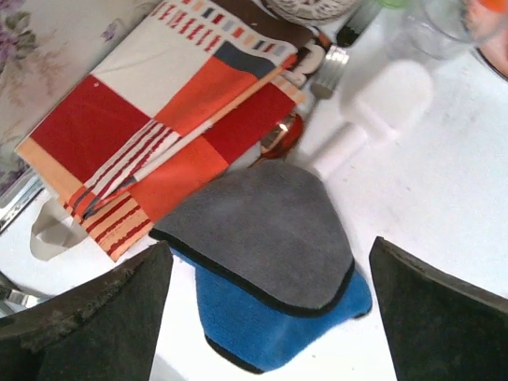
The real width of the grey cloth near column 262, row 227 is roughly 15.8 cm.
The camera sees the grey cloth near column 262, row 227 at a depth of 34.2 cm.
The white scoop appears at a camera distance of 35.8 cm.
